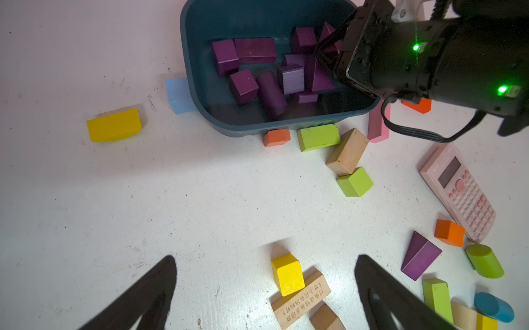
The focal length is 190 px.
[request] Is the yellow cube at pixel x=289, y=280's width bigger than 0.054 m?
[reply] no
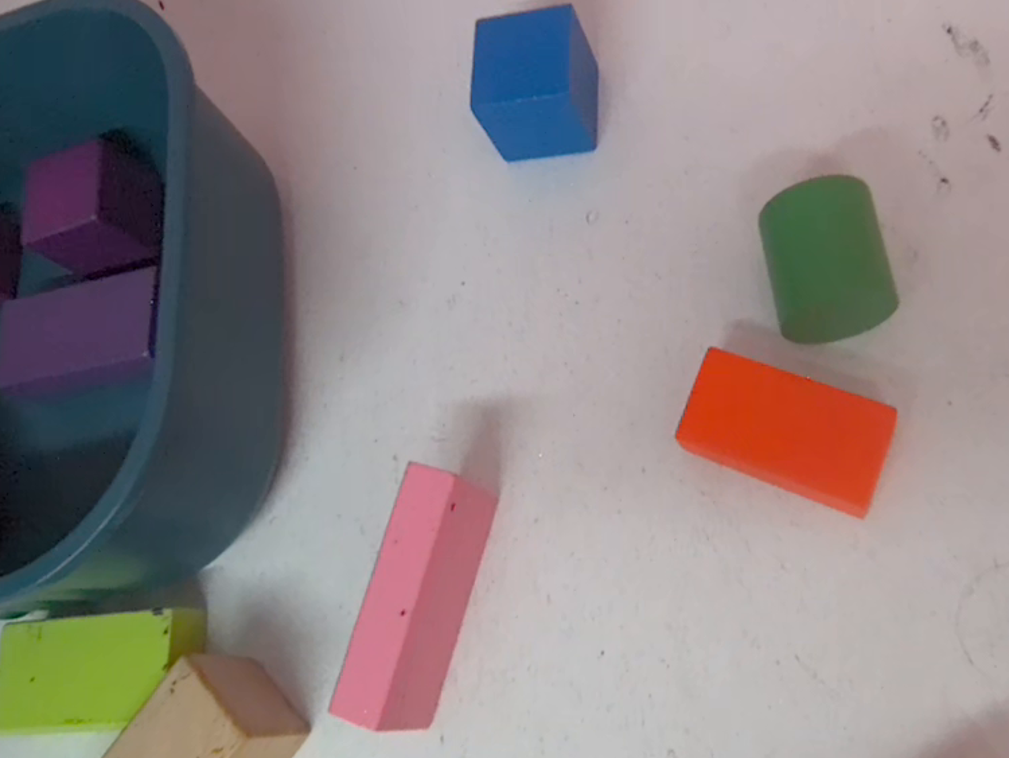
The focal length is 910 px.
[request] Is the pink bar at pixel x=445, y=512's width bigger than 0.04 m?
[reply] no
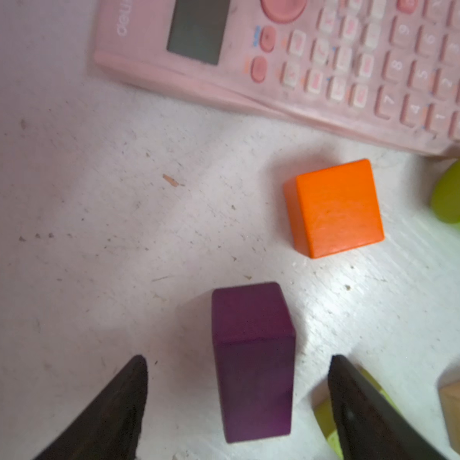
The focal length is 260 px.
[request] Is the purple bar at pixel x=252, y=324's width bigger than 0.05 m?
[reply] no
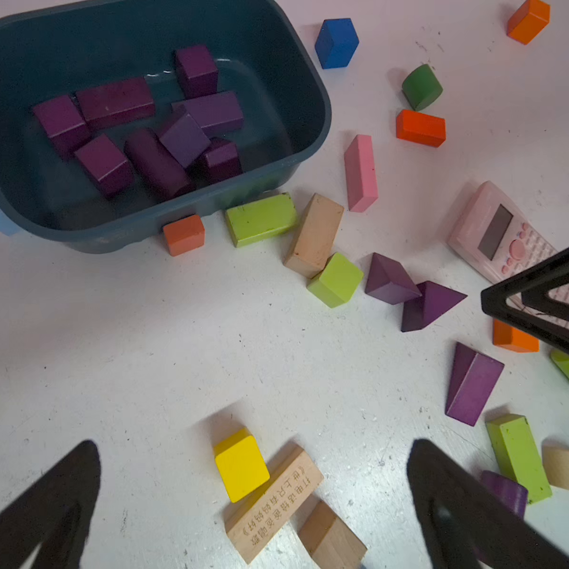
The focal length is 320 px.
[request] Is the green block at pixel x=518, y=459's width bigger than 0.06 m?
[reply] no
